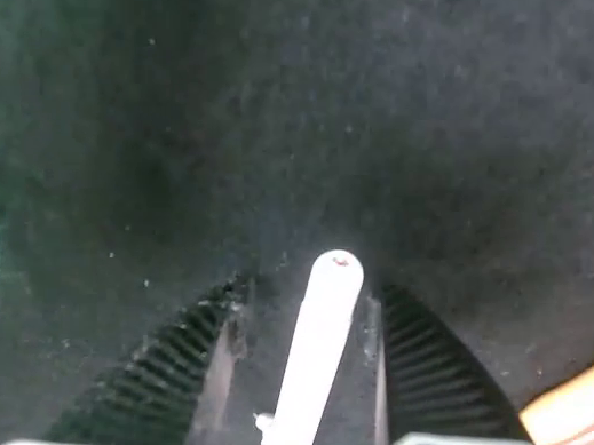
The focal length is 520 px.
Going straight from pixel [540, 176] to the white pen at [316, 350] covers 7 centimeters.
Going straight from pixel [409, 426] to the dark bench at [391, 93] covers 6 centimeters.
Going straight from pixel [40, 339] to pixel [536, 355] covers 13 centimeters.
